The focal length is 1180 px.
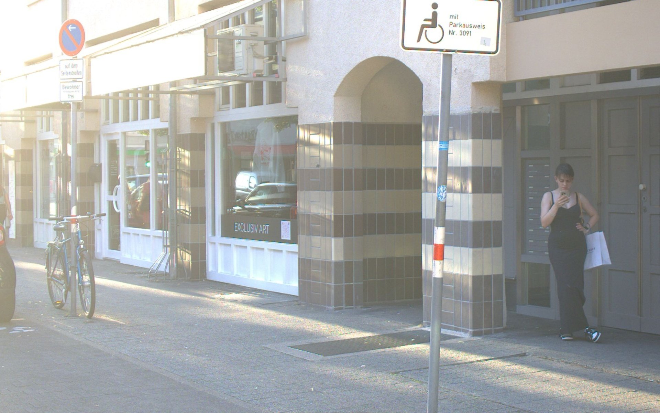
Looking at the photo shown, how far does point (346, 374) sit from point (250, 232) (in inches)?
244

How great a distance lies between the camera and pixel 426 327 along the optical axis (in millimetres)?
11851

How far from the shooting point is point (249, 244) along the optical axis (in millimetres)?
15380

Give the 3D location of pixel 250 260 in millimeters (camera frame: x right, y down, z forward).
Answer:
(-1019, 752, 15467)

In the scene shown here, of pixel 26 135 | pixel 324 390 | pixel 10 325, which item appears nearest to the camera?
pixel 324 390

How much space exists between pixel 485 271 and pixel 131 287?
6.88 m

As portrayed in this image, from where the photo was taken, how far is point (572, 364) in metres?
9.39

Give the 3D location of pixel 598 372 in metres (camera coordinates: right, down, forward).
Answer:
(2.07, 1.30, 9.02)

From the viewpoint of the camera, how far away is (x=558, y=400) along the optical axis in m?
8.11

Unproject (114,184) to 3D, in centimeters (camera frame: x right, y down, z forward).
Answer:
(-365, -31, 2022)

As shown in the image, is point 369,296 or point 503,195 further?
point 369,296

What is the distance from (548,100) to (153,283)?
23.0 ft

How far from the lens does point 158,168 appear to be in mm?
18533

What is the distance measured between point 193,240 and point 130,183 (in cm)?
329

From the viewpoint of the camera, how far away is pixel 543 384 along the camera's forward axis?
8669 millimetres

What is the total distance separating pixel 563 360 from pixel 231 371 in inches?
107

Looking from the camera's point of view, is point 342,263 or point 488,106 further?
point 342,263

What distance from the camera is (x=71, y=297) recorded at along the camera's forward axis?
13.6 m

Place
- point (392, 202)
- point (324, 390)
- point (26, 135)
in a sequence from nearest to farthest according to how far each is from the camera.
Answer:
point (324, 390), point (392, 202), point (26, 135)

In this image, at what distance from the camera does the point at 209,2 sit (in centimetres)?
1578

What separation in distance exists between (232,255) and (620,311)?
20.8 ft

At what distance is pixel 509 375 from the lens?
9.08 metres

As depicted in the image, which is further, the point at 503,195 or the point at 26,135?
the point at 26,135
